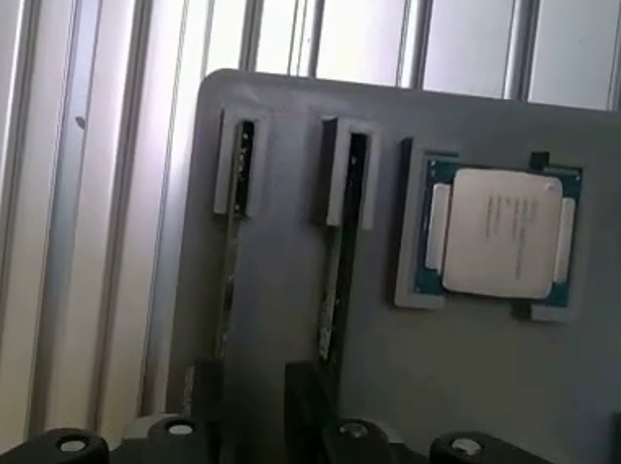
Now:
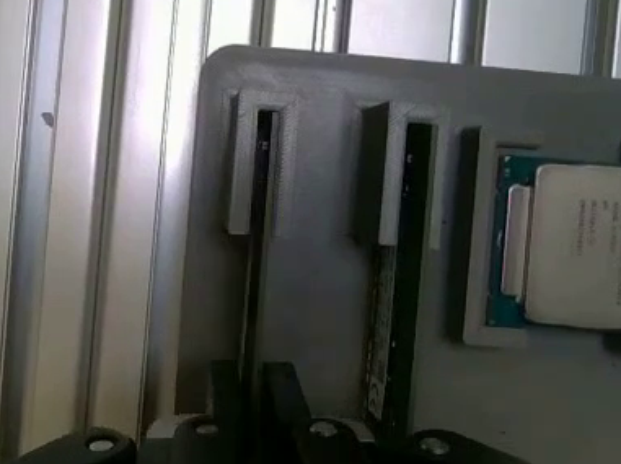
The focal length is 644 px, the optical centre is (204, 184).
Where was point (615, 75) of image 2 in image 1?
[529, 97]
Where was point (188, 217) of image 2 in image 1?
[186, 201]
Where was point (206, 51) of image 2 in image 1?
[204, 71]
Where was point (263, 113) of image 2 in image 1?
[246, 123]
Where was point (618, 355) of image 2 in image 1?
[523, 320]
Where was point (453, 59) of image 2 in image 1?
[400, 79]
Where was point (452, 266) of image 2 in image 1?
[391, 245]
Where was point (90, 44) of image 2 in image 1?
[114, 65]
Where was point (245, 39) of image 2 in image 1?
[235, 63]
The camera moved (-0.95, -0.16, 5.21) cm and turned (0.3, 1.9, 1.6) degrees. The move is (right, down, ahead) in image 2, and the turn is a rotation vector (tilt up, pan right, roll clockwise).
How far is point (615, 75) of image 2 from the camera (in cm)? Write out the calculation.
Same point in image 1: (529, 97)
Lens distortion: small
Without the rotation = (529, 97) rotated by (-0.3, -1.9, -1.6) degrees = (500, 93)
Shift in x = 500 - 615 = -115 px
Pixels from centre = 500 - 204 = 296 px
Depth = (focal length * move right - pixels from centre * move ahead) / shift = (644 * (-0.95) - 296 * 5.21) / (-115) = (-611.8 - 1542.16) / (-115) = -2153.96 / (-115) = 18.7 cm
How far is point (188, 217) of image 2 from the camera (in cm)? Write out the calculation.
Same point in image 1: (186, 201)
Lens distortion: small
Without the rotation = (186, 201) rotated by (-0.3, -1.9, -1.6) degrees = (165, 205)
Shift in x = 165 - 188 = -23 px
Pixels from centre = 165 - 204 = -39 px
Depth = (focal length * move right - pixels from centre * move ahead) / shift = (644 * (-0.95) - (-39) * 5.21) / (-23) = (-611.8 - (-203.19)) / (-23) = -408.61 / (-23) = 17.8 cm
